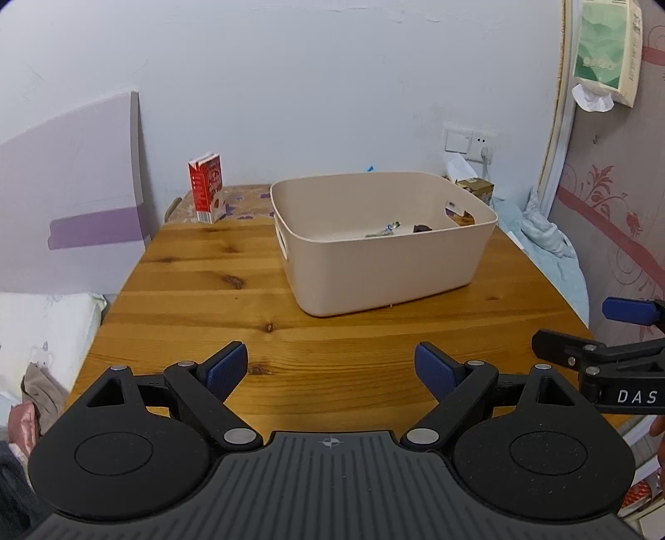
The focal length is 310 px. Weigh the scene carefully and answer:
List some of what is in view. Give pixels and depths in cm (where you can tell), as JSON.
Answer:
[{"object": "beige bin", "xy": [387, 249], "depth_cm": 33.4}, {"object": "dark little block", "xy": [422, 227]}, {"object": "red carton", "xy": [206, 193], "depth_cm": 55.2}, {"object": "tabletop", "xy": [200, 291], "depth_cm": 42.8}]

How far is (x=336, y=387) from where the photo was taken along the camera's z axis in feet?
1.025

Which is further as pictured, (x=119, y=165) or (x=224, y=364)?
(x=119, y=165)

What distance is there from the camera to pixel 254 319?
38.7cm

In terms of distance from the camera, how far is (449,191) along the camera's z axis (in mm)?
495

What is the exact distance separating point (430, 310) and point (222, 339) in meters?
0.276

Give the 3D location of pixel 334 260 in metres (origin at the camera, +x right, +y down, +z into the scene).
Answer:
(0.002, -0.014, 0.326)

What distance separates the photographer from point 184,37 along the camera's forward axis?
51.7 cm

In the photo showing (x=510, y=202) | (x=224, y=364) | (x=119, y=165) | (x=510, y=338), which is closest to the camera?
(x=224, y=364)

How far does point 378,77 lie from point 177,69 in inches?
19.51

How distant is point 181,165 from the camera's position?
2.349 feet

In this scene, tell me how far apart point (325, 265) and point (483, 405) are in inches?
10.24

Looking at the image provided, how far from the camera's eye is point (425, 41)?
58.5 cm

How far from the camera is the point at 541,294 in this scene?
0.446 metres

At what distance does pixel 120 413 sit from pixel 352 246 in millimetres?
278

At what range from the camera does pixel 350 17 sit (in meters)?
0.543

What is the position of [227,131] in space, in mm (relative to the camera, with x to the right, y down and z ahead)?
(-259, -352, 685)

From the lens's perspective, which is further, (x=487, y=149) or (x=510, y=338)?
(x=487, y=149)
